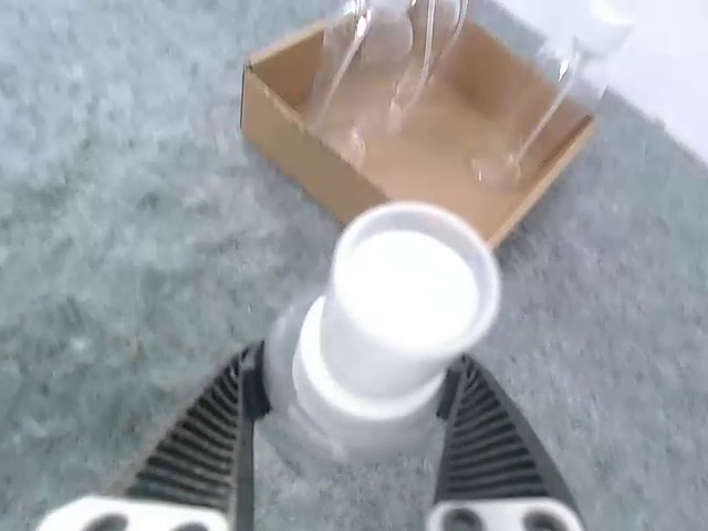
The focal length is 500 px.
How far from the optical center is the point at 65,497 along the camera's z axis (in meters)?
0.19

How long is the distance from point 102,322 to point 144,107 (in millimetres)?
147

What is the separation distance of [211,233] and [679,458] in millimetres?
286

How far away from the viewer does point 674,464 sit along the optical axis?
10.94 inches

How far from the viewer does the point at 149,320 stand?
228 mm

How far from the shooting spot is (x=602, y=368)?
11.57 inches

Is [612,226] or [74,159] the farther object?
[612,226]

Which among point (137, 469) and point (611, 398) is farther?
point (611, 398)

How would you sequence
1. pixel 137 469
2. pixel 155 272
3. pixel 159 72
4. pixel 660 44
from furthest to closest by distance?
pixel 660 44, pixel 159 72, pixel 155 272, pixel 137 469

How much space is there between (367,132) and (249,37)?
0.11 meters

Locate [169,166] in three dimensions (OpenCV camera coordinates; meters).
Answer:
(-0.110, -0.057, 0.284)

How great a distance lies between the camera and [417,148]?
353mm

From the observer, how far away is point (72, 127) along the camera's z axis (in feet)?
0.92

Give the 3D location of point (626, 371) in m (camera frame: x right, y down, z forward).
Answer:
(0.157, 0.063, 0.300)

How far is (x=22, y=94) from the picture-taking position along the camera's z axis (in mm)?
285

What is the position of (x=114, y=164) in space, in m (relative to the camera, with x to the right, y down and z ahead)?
(-0.137, -0.056, 0.274)

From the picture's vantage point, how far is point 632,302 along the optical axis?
334 millimetres

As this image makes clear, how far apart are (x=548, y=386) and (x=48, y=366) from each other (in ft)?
0.80

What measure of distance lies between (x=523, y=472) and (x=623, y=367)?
251mm

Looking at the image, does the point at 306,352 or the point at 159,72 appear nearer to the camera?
the point at 306,352

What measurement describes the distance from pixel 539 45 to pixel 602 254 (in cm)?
22.2

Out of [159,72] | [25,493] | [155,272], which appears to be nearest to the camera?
[25,493]

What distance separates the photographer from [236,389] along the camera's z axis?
11.0cm
